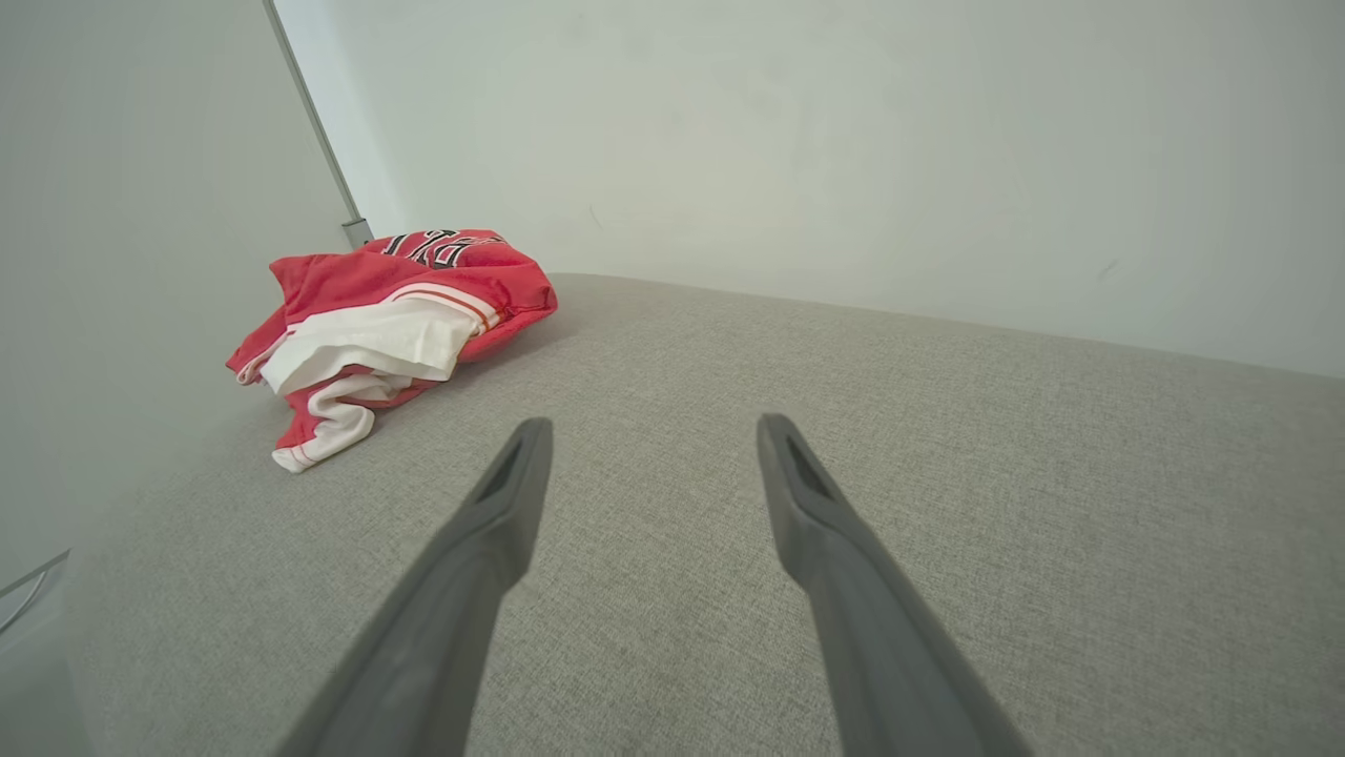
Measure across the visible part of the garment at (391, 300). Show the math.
Real span ≈ 19.0 cm
Endpoints: (267, 383), (494, 233)
Span in pixels = √((494 − 267)² + (383 − 233)²) = 272 px
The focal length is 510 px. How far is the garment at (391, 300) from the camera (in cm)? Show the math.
Distance from the camera = focal length × real span / span in pixels = 510 × 19.0 / 272 = 35.6 cm
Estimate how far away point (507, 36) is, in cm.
66.1
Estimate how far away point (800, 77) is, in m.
0.489
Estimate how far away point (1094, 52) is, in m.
0.361
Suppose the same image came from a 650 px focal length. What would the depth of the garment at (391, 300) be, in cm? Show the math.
Distance from the camera = focal length × real span / span in pixels = 650 × 19.0 / 272 = 45.4 cm
